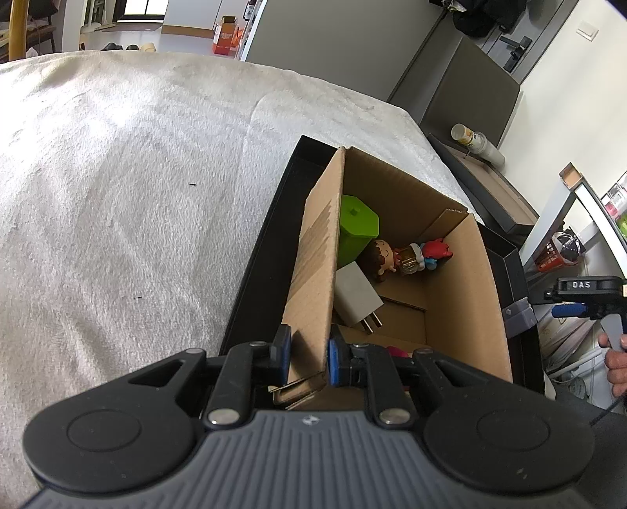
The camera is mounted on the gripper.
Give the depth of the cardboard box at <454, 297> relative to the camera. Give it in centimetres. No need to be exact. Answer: The camera is 24 cm from the cardboard box at <454, 297>.
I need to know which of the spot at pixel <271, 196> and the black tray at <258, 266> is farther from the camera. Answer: The spot at pixel <271, 196> sits farther back.
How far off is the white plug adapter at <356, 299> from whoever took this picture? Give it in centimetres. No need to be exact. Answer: 23 cm or so.
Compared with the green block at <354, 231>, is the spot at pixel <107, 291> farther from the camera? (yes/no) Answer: no
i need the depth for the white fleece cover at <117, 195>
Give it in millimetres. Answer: It's about 224 mm away.
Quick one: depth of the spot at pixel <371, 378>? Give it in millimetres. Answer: Somewhere near 79 mm.
